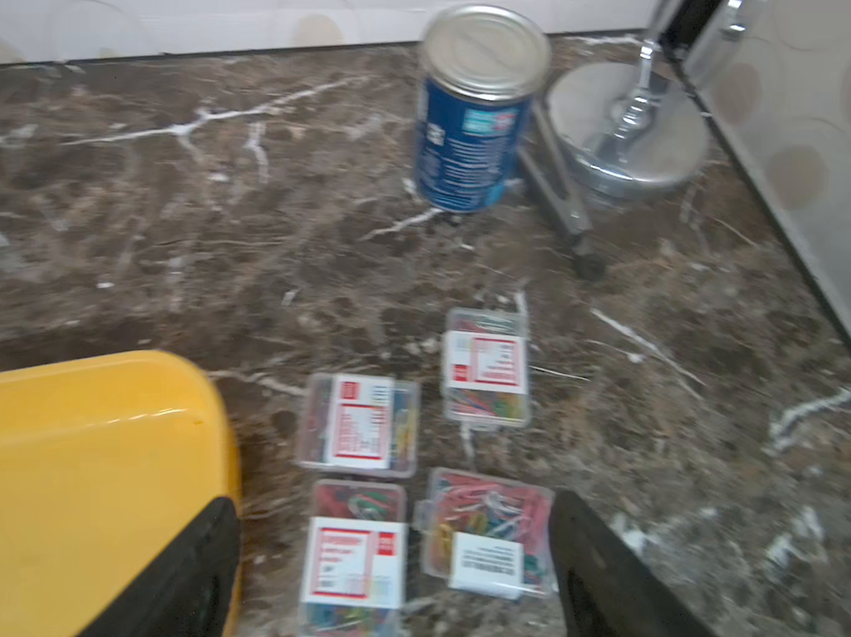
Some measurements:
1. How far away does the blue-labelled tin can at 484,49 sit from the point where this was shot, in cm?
The range from the camera to the blue-labelled tin can at 484,49 is 27.0 cm.
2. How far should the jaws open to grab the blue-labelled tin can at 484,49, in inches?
The true width of the blue-labelled tin can at 484,49 is 2.9 in.
